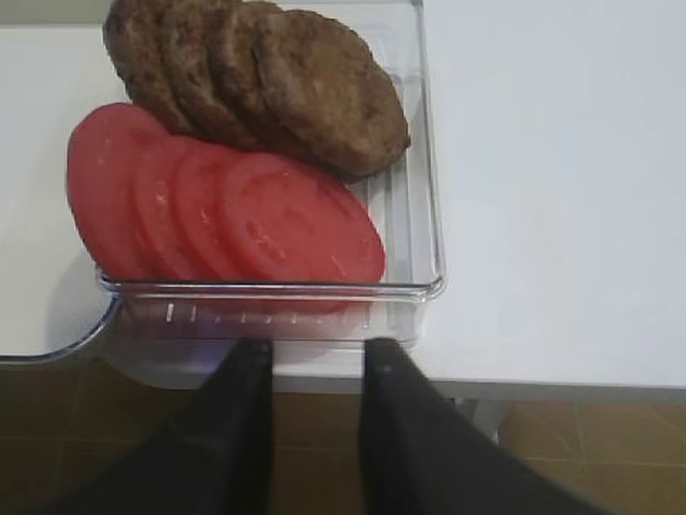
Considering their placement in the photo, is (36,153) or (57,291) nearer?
(57,291)

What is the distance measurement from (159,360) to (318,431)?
0.849 meters

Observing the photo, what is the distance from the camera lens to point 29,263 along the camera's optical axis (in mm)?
316

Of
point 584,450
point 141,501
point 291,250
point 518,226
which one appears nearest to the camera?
point 141,501

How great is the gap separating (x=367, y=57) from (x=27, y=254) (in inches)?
7.30

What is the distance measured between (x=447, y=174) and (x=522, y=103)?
6.7 cm

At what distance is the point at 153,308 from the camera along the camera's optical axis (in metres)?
0.276

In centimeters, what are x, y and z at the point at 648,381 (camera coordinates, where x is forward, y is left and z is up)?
(28.5, -12.1, -4.9)

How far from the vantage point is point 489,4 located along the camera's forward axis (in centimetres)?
42.7

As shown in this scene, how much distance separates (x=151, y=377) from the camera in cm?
29.1

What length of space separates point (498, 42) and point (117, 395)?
3.021 feet

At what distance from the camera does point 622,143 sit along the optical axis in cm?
36.0

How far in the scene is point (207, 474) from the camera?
0.073m

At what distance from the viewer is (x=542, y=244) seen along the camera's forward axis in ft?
1.060

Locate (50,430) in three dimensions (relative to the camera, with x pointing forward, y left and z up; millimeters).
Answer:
(1102, 464, -274)

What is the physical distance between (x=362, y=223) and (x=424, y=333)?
0.179ft

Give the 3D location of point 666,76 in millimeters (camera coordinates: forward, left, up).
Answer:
(388, -177, 99)

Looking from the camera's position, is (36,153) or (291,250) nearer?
(291,250)

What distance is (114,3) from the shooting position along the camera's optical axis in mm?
326

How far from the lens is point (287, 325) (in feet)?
0.912

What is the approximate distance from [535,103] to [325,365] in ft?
0.629

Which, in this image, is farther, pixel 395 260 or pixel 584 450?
pixel 584 450

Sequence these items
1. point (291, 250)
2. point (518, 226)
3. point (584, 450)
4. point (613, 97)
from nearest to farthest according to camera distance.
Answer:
point (291, 250), point (518, 226), point (613, 97), point (584, 450)
